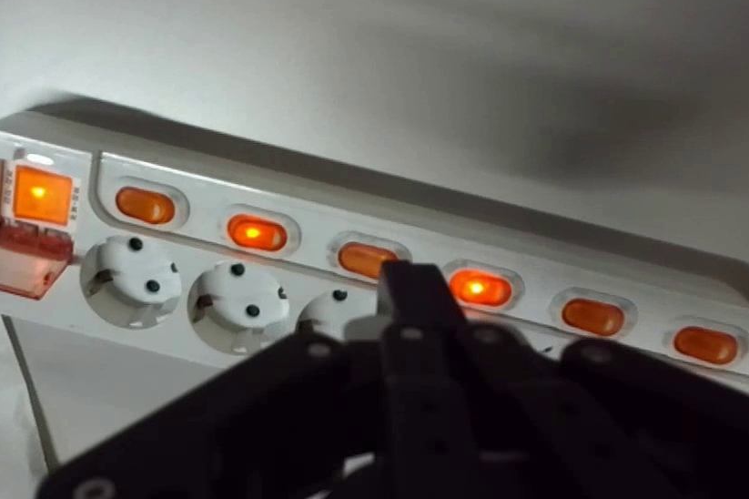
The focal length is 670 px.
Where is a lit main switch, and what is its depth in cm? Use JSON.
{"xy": [41, 195], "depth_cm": 25.0}
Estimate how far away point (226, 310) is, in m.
0.273
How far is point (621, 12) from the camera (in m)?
0.242
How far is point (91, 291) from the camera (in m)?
0.262
